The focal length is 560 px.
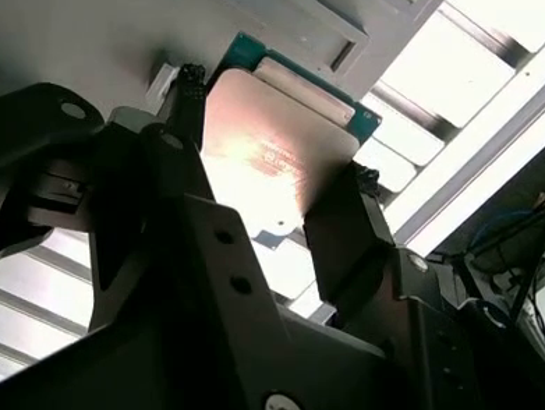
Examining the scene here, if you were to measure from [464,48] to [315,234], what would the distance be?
0.385 ft

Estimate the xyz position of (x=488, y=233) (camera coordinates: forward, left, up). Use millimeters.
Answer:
(1308, -491, -64)

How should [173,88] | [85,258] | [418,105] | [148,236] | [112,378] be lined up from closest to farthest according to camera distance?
[112,378]
[148,236]
[173,88]
[418,105]
[85,258]

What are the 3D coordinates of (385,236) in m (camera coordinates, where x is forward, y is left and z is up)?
(0.131, -0.026, -0.007)

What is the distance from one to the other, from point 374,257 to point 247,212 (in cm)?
4.1

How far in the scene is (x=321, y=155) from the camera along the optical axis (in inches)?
5.81

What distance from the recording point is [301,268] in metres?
0.283

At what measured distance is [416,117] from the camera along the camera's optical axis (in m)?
0.239

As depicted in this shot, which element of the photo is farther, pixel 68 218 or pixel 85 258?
pixel 85 258

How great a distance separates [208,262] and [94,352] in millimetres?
20

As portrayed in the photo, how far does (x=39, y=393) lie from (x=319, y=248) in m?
0.097

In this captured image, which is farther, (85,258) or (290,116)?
(85,258)

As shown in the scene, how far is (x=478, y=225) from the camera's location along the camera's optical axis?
4.433 feet

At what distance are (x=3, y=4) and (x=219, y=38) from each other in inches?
3.20

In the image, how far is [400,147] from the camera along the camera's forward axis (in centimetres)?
24.6

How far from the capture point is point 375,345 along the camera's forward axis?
103 millimetres

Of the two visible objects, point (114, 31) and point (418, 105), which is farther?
point (418, 105)

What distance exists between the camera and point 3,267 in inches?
10.78

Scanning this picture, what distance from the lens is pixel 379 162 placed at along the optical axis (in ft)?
0.820

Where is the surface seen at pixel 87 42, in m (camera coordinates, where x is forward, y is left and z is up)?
(0.204, 0.071, 0.062)

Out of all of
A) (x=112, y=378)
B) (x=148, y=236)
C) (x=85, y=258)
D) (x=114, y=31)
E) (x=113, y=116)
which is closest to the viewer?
(x=112, y=378)

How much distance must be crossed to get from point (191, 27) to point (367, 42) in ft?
0.212

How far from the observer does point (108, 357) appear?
6.8 cm
